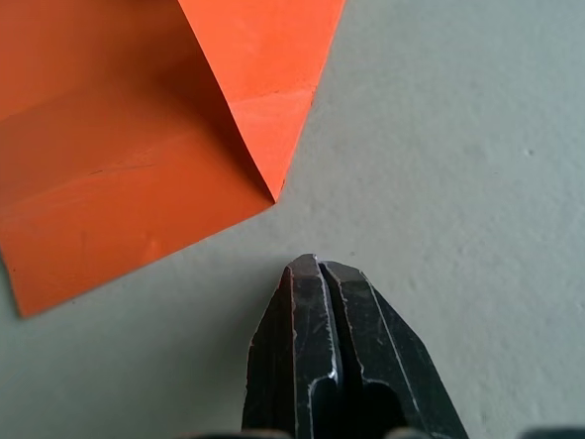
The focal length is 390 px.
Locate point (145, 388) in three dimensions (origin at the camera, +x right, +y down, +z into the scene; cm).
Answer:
(-3.9, 4.5, 10.2)

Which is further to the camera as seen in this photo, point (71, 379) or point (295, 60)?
point (295, 60)

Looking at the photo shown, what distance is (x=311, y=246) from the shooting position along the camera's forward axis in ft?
0.370

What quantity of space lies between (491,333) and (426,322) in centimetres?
1.6

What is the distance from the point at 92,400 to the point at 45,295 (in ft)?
0.111

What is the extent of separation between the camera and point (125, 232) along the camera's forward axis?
0.377 feet

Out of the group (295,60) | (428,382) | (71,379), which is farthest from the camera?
(295,60)

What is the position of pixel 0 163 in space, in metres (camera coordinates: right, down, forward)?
(-0.097, -0.019, 0.128)

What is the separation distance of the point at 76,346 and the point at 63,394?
0.042 feet

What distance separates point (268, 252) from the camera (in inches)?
4.44

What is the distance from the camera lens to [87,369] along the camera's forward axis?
4.18 inches

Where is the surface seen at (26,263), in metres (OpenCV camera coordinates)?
(-0.080, 0.013, 0.115)

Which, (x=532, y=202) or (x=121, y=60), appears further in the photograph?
(x=121, y=60)

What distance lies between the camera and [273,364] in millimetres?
62

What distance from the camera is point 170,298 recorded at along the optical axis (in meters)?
0.111

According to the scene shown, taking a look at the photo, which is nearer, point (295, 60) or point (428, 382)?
point (428, 382)

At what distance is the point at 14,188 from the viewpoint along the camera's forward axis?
0.400 ft

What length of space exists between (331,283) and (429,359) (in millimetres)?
25

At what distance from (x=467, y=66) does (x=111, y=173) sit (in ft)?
0.399

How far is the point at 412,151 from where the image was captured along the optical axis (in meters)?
0.120

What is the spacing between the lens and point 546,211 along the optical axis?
109 mm

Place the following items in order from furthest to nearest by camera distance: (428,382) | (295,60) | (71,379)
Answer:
(295,60)
(71,379)
(428,382)
